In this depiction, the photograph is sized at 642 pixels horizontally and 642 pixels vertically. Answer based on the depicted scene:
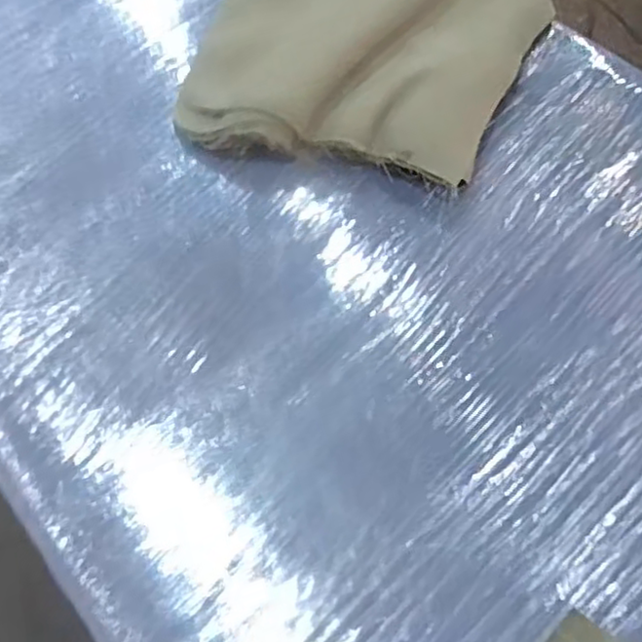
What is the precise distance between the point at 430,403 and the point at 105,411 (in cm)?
32.7

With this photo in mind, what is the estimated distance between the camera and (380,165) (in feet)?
2.589

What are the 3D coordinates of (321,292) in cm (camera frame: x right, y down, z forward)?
(-0.1, -3.5, 76.0)

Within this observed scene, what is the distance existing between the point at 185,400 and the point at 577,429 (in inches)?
15.22

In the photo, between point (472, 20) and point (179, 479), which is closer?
point (179, 479)

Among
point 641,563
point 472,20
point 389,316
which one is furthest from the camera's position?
point 472,20

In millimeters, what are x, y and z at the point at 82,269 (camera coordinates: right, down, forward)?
(-273, -62, 778)

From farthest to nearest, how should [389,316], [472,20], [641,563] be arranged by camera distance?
1. [472,20]
2. [389,316]
3. [641,563]

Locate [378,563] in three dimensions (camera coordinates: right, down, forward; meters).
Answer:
(0.050, 0.208, 0.657)

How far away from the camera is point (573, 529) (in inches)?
26.18

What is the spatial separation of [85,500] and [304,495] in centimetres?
21.0

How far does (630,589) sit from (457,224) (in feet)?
1.247

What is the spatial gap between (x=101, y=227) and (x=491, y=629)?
1.867ft

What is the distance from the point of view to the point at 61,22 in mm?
932

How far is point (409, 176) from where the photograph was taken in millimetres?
790

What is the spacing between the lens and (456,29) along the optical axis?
824 millimetres

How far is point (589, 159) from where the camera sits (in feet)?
2.716

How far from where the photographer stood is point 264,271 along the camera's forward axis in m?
0.770

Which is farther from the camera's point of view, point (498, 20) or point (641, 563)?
point (498, 20)

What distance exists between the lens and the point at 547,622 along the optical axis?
0.640 m

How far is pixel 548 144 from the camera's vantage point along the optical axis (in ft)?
2.727

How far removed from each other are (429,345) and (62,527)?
1.299 ft

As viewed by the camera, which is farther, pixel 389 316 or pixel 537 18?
pixel 537 18
